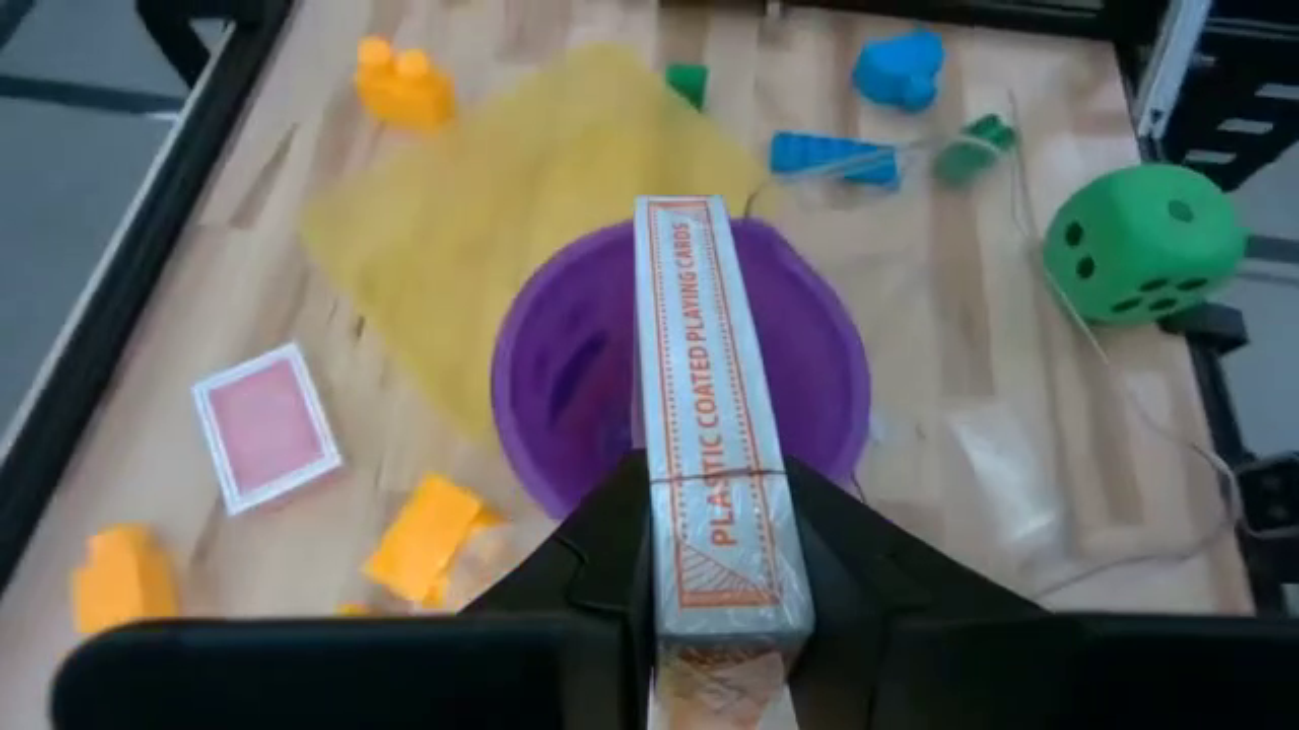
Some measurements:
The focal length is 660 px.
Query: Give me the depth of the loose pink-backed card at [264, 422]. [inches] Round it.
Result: approximately 16in
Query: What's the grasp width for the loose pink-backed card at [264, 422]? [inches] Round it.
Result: approximately 3in
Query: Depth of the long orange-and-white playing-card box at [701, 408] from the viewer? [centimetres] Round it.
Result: approximately 10cm
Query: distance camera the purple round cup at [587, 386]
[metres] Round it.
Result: approximately 0.39m
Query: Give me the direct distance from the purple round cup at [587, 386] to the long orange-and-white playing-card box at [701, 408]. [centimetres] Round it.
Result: approximately 29cm
